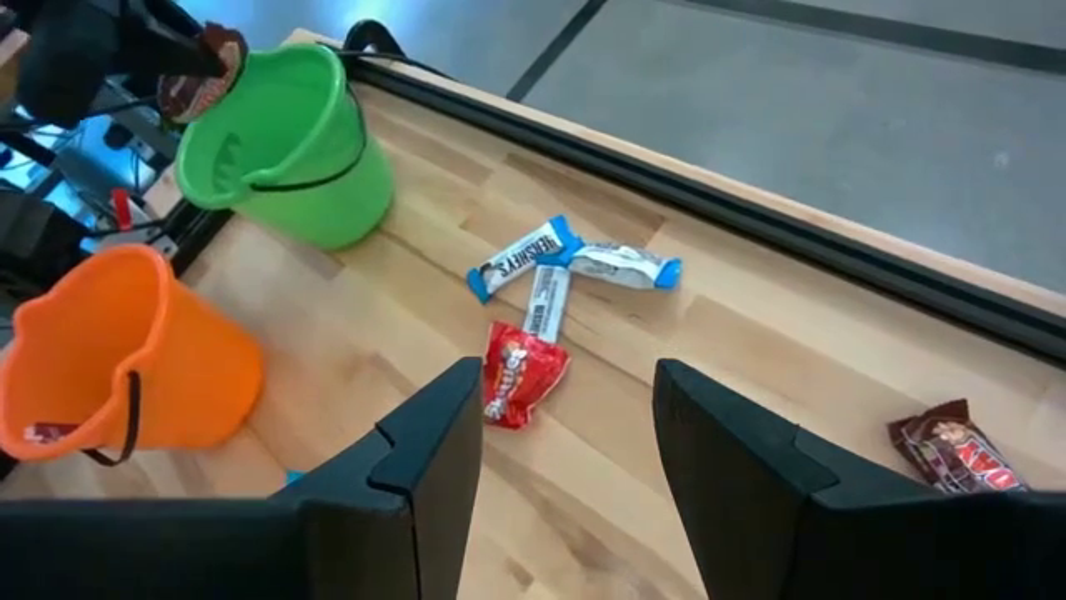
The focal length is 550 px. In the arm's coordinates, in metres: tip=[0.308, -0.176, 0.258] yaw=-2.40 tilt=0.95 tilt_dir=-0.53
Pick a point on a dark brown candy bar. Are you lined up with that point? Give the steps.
Dark brown candy bar: pixel (938, 439)
Where the gripper would land if lowered vertically: (719, 535)
Gap right in the picture ≈ 0.119 m
Gap up in the picture ≈ 0.038 m
Picture right, in the arm's axes = (cos(yaw), sin(yaw)) = (cos(-2.40), sin(-2.40)) = (-0.737, -0.675)
Picture up, in the arm's axes = (-sin(yaw), cos(yaw)) = (0.675, -0.737)
Move = gap right × picture right + gap up × picture up = 0.119 × (-0.737, -0.675) + 0.038 × (0.675, -0.737) = (-0.062, -0.108) m
Goal = tip + move = (0.308, -0.176) + (-0.062, -0.108) = (0.246, -0.284) m
Distance to move = √((-0.062)² + (-0.108)²) = 0.125 m
Lined up (within 0.02 m)? 0.125 ≥ 0.02, so no
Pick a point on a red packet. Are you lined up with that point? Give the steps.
Red packet: pixel (527, 360)
Where the gripper would land if lowered vertically: (719, 535)
Gap right in the picture ≈ -0.111 m
Gap up in the picture ≈ 0.118 m
Picture right, in the arm's axes = (cos(yaw), sin(yaw)) = (cos(-2.40), sin(-2.40)) = (-0.737, -0.675)
Picture up, in the arm's axes = (-sin(yaw), cos(yaw)) = (0.675, -0.737)
Move = gap right × picture right + gap up × picture up = -0.111 × (-0.737, -0.675) + 0.118 × (0.675, -0.737) = (0.161, -0.012) m
Goal = tip + move = (0.308, -0.176) + (0.161, -0.012) = (0.469, -0.188) m
Distance to move = √(0.161² + (-0.012)²) = 0.161 m
Lined up (within 0.02 m)? 0.161 ≥ 0.02, so no
